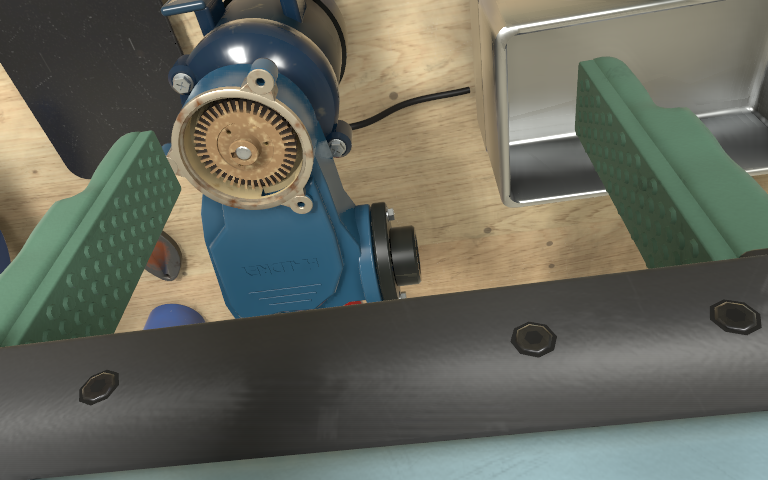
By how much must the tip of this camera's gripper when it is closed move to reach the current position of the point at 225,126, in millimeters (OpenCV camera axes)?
(-96, -43, 205)

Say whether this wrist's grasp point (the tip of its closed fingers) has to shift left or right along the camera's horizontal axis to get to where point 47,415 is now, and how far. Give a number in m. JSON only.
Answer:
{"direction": "left", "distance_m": 0.033}

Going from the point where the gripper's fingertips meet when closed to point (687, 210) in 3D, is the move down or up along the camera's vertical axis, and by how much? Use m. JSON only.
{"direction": "down", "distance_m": 0.025}

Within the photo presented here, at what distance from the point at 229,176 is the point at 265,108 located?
0.06 m

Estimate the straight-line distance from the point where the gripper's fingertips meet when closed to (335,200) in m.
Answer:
0.26

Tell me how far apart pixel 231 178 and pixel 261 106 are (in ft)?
0.21

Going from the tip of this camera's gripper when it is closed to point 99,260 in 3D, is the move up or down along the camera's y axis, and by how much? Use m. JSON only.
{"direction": "down", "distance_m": 0.034}

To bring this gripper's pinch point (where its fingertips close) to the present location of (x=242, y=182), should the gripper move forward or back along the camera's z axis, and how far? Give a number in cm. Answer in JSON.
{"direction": "forward", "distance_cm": 23.6}

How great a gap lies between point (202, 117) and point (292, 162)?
6.3cm

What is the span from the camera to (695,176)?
9.5cm

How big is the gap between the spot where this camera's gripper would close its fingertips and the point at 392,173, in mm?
471

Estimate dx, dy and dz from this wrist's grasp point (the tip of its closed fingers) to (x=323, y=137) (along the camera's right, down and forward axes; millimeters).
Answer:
(-39, -46, 259)

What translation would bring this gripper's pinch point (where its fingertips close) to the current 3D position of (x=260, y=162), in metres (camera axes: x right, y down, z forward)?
(-0.078, -0.022, 0.223)

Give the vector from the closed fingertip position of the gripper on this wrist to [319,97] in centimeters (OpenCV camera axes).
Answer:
(-4.1, -7.3, 24.9)

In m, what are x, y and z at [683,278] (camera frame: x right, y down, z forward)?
(0.034, 0.004, 0.063)

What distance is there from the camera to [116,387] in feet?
0.21

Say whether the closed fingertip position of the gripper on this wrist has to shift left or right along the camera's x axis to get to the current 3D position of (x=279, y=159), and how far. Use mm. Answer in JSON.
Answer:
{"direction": "left", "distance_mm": 64}

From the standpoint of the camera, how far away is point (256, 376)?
0.06m

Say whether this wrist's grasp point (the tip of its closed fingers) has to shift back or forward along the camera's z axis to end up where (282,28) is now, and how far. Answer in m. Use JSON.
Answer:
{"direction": "forward", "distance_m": 0.233}

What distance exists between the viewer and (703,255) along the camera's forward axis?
8.5cm
